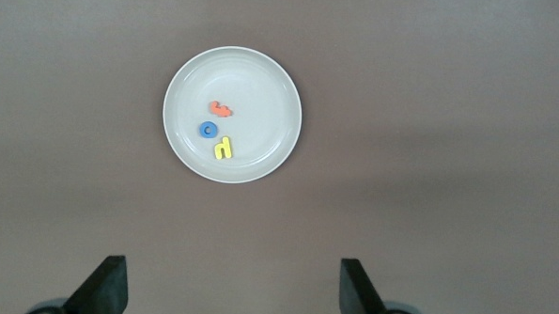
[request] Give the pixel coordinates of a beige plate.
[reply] (260, 86)
